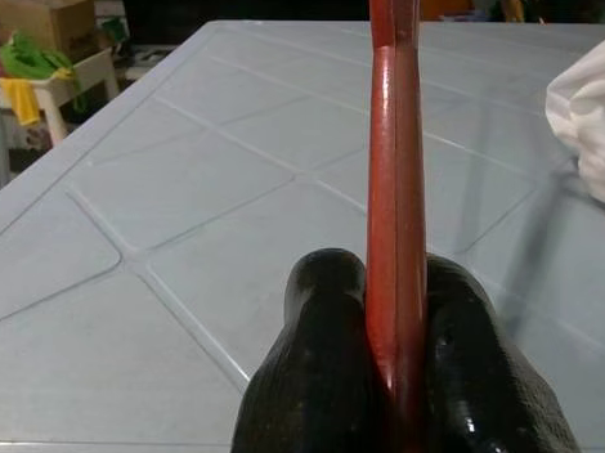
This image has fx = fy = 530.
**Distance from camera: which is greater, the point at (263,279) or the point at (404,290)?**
point at (263,279)

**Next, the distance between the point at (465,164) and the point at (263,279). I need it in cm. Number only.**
16.5

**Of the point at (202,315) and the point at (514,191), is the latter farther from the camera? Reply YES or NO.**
YES

